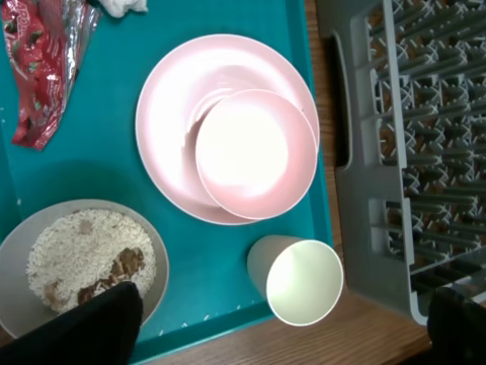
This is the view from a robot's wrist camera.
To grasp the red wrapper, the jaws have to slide left.
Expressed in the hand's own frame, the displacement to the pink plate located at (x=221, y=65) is 2.6 inches to the left, 1.3 inches up and 10.8 inches forward.
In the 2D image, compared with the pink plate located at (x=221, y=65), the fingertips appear lower.
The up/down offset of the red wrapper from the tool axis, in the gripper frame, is 2.8 inches up.
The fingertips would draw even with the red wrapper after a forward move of 8.5 inches.
